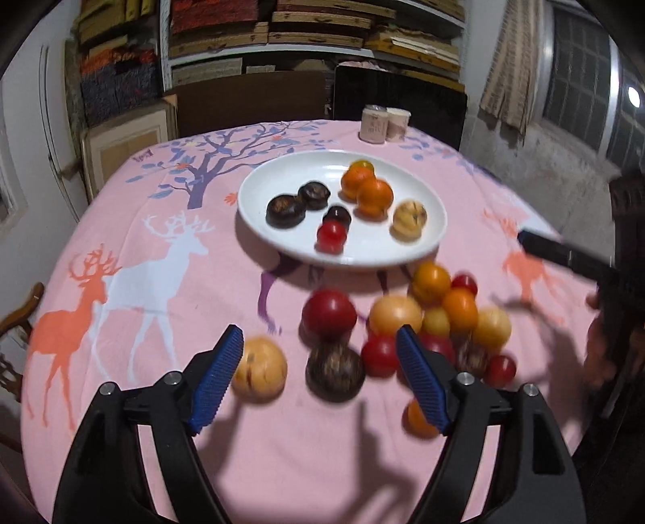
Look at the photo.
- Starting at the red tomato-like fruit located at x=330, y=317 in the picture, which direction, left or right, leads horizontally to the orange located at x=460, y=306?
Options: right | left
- right
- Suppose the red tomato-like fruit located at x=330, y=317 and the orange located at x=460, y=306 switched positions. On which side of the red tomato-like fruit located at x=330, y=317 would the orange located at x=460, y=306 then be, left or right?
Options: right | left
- left
